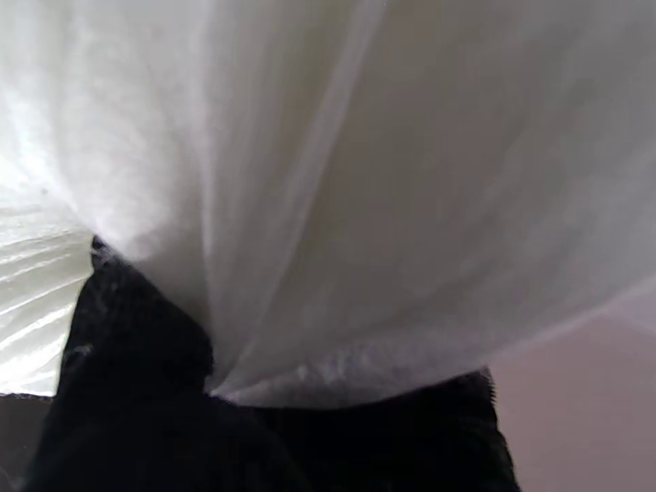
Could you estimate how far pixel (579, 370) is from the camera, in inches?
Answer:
13.9
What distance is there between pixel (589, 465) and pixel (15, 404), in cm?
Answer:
87.7
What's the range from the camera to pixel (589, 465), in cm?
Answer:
32.7
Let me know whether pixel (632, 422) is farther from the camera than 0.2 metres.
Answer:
Yes.
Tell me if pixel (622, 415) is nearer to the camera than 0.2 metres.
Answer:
No.
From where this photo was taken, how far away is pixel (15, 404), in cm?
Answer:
63.9
